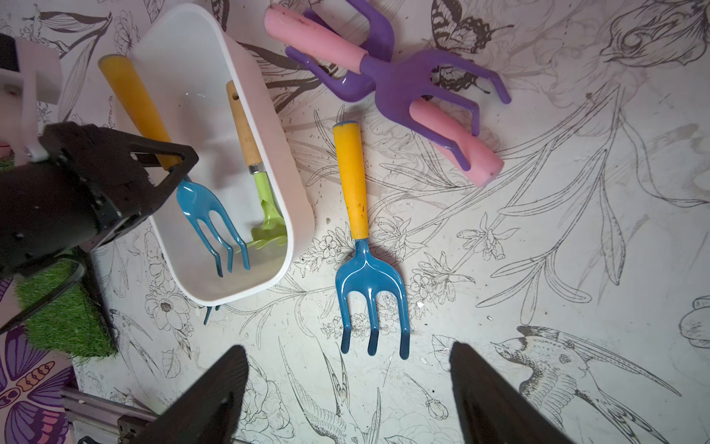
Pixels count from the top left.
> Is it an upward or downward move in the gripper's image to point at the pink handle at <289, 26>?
Up.
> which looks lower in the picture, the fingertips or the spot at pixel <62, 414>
The spot at pixel <62, 414>.
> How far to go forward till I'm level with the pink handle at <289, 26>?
19.8 centimeters.
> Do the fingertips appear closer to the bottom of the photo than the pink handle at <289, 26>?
Yes.
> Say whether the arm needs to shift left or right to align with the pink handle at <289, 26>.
Left.
